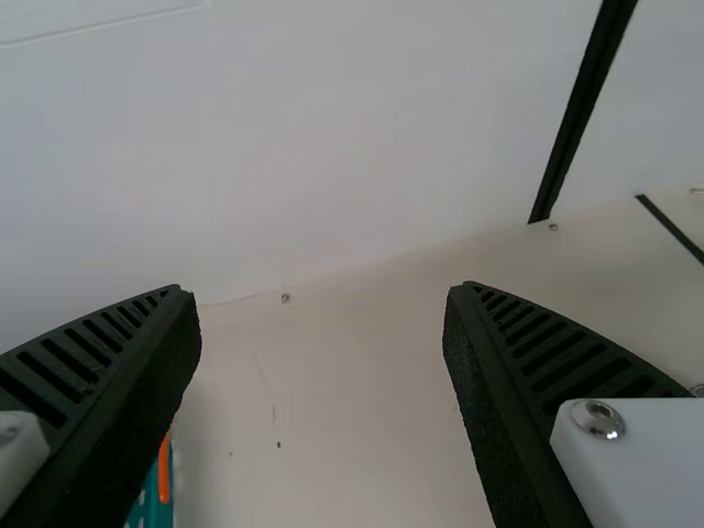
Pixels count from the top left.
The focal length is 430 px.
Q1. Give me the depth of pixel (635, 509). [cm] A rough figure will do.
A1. 5cm or so.

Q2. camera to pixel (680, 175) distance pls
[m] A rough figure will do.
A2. I'd say 0.68m.

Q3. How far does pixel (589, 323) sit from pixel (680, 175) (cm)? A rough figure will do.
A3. My estimate is 32cm.

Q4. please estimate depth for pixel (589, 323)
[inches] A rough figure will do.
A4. Around 22in.

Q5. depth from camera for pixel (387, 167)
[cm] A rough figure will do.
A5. Its depth is about 52cm.

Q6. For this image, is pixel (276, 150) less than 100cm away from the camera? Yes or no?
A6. yes

